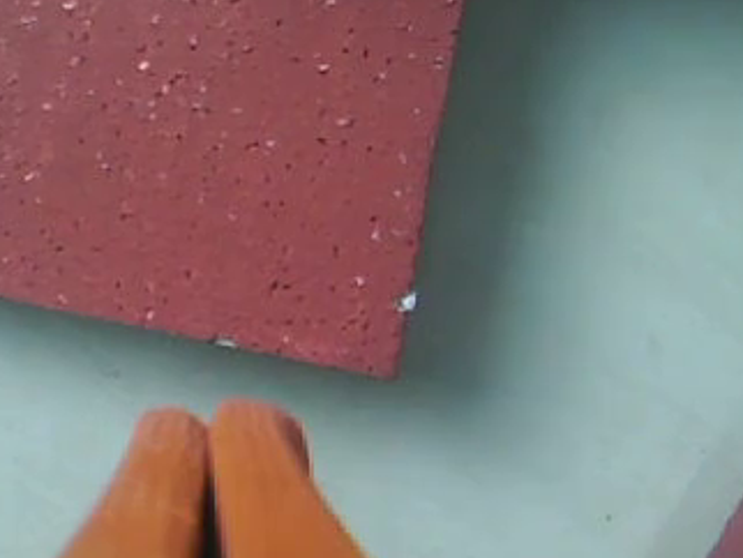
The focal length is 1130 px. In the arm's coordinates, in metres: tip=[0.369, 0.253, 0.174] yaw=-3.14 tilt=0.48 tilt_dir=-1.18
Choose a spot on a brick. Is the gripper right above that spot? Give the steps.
Brick: at (33, 63)
Going straight down, the gripper lands at: (338, 371)
Gap right in the image ≈ -0.072 m
Gap up in the image ≈ 0.074 m
Image right, in the arm's axes = (cos(yaw), sin(yaw)) = (cos(-3.14), sin(-3.14)) = (-1.000, -0.002)
Image up, in the arm's axes = (-sin(yaw), cos(yaw)) = (0.002, -1.000)
Move = gap right × image right + gap up × image up = -0.072 × (-1.000, -0.002) + 0.074 × (0.002, -1.000) = (0.072, -0.074) m
New position = tip + move = (0.369, 0.253) + (0.072, -0.074) = (0.441, 0.179) m
Length of the move = √(0.072² + (-0.074)²) = 0.103 m
Lined up (within 0.02 m)? 0.103 ≥ 0.02, so no
